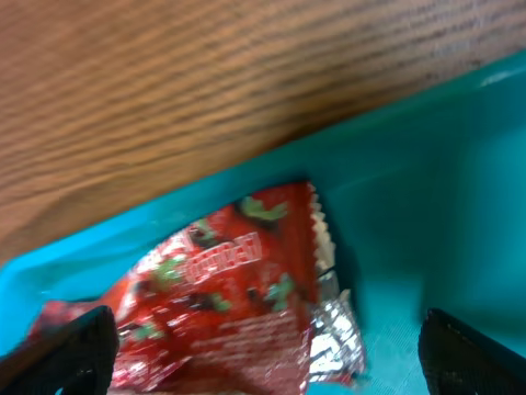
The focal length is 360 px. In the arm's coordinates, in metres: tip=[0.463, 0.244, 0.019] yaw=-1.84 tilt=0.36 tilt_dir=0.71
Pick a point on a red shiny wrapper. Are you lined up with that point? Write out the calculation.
Red shiny wrapper: pixel (237, 295)
Going straight down, the gripper lands at: (269, 319)
Offset right in the picture ~ -0.010 m
Offset up in the picture ~ 0.003 m
Picture right, in the arm's axes = (cos(yaw), sin(yaw)) = (cos(-1.84), sin(-1.84)) = (-0.266, -0.964)
Picture up, in the arm's axes = (-sin(yaw), cos(yaw)) = (0.964, -0.266)
Move = offset right * picture right + offset up * picture up = -0.010 * (-0.266, -0.964) + 0.003 * (0.964, -0.266) = (0.006, 0.009) m
New position = tip + move = (0.463, 0.244) + (0.006, 0.009) = (0.469, 0.253) m
Distance to move = sqrt(0.006**2 + 0.009**2) = 0.011 m
Lined up (within 0.02 m)? 0.011 < 0.02, so yes
